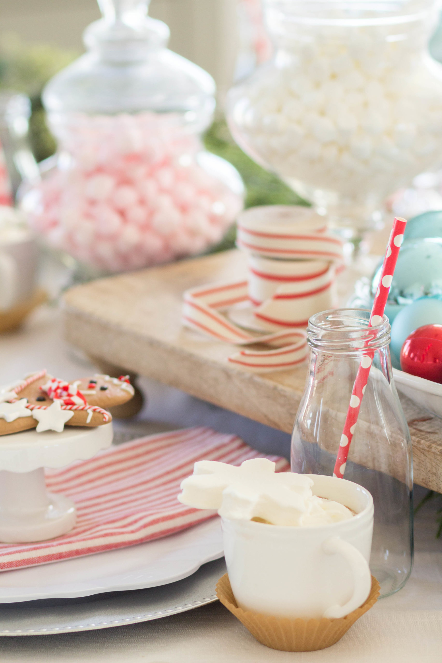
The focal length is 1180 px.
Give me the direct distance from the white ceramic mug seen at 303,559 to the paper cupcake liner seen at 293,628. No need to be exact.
4 centimetres
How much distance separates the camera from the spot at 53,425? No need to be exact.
61 centimetres
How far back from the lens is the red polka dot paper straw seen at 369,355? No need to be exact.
57 centimetres
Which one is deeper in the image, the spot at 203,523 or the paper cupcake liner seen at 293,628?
The spot at 203,523
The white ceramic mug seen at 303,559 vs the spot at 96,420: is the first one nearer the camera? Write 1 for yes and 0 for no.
1
